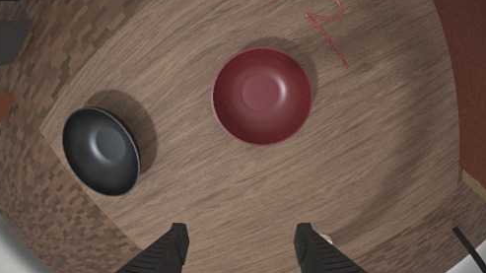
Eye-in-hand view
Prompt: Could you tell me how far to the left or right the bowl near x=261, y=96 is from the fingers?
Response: Right 32 mm

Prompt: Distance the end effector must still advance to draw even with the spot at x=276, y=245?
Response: 257 mm

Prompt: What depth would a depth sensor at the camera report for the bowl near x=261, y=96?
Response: 340 mm

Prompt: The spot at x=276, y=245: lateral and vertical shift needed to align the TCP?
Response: Right 88 mm and down 325 mm

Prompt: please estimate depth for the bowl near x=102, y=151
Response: 396 mm

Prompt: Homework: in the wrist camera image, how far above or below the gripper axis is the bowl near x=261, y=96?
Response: Up 29 mm

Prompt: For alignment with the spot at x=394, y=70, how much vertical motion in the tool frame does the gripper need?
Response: Up 95 mm

